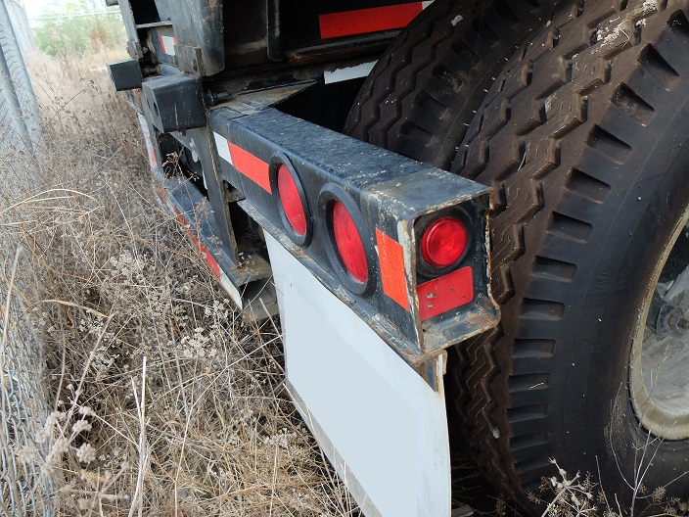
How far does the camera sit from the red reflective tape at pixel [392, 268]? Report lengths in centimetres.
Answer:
90.5 centimetres
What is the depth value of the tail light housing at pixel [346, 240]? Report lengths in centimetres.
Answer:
100.4 centimetres
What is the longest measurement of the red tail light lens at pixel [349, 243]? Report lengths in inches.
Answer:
3.9 inches
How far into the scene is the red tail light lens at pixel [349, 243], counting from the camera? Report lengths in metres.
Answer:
1.000 metres
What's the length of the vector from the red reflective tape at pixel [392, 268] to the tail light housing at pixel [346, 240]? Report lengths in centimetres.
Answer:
11.4 centimetres
